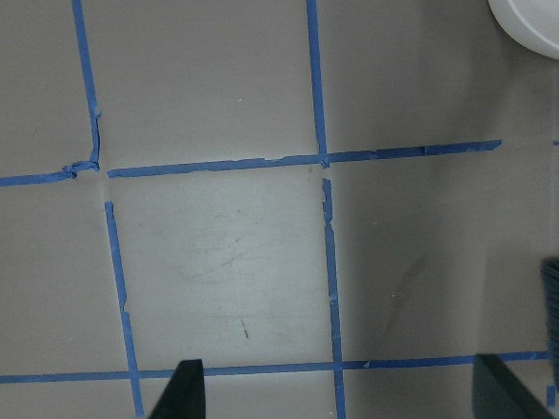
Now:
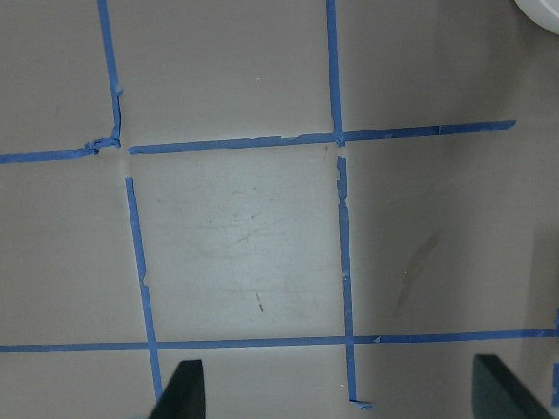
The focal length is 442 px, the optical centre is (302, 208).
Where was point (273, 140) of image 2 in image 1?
[257, 162]
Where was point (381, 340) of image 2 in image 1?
[370, 365]
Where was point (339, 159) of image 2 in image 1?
[324, 181]
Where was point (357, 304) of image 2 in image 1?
[345, 328]
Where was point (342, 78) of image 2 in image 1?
[326, 99]
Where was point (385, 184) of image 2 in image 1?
[371, 206]
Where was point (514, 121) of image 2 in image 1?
[500, 141]
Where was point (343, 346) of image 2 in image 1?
[331, 372]
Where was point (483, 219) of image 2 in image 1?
[471, 240]
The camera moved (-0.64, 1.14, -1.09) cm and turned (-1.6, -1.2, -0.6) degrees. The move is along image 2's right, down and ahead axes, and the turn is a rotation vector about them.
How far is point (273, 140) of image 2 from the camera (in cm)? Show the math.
Same point in image 1: (257, 162)
Lens distortion: small
Without the rotation = (257, 162) rotated by (1.6, 1.2, 0.6) degrees = (267, 149)
Disparity in y = 149 − 140 = 9 px, too small to triangulate
Estimated depth ≈ 48.2 cm
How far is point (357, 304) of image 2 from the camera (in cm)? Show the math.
Same point in image 1: (345, 328)
Lens distortion: small
Without the rotation = (345, 328) rotated by (1.6, 1.2, 0.6) degrees = (353, 316)
Disparity in y = 316 − 304 = 12 px
Pixels from centre = 316 − 208 = 108 px
Depth = (focal length × move down − pixels from centre × move ahead) ÷ disparity = (442 × 1.14 − 108 × (-1.09)) ÷ 12 = (503.88 − (-117.72)) ÷ 12 = 621.6 ÷ 12 = 51.8 cm
